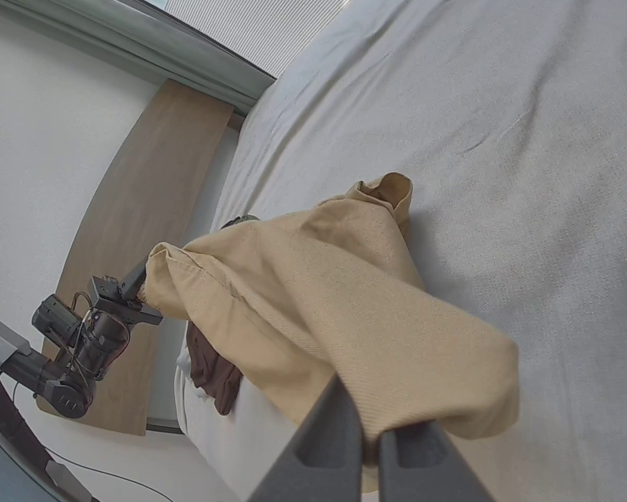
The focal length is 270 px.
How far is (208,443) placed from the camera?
1.922 ft

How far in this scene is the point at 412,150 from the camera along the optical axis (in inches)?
11.26

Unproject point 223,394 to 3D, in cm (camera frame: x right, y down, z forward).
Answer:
(-17.6, 27.2, 50.1)

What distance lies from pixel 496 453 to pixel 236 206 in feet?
2.81

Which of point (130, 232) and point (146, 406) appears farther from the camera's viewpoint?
point (130, 232)

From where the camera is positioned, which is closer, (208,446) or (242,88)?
(208,446)

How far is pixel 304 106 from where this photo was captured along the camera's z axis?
1.997 ft

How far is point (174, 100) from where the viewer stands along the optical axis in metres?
1.21

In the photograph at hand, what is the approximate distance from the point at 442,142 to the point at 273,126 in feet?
2.33

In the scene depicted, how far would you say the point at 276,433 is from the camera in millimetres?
365

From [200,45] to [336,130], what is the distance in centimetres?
108.8

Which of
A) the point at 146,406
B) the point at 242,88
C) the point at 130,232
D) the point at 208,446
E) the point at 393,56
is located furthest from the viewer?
the point at 242,88

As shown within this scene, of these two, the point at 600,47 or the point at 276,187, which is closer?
the point at 600,47

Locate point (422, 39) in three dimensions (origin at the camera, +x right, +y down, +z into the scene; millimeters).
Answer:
(157, -325, 328)

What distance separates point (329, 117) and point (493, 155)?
377 mm

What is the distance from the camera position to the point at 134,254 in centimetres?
97.4

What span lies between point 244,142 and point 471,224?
1140 millimetres

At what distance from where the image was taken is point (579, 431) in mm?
101

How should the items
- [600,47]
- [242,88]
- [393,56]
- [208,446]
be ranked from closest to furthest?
1. [600,47]
2. [393,56]
3. [208,446]
4. [242,88]

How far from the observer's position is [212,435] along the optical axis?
1.844ft

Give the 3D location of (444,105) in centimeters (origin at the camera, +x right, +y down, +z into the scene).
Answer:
(14.3, -16.2, 25.8)

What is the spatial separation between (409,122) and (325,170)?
17.6cm

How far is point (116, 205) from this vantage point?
977 mm
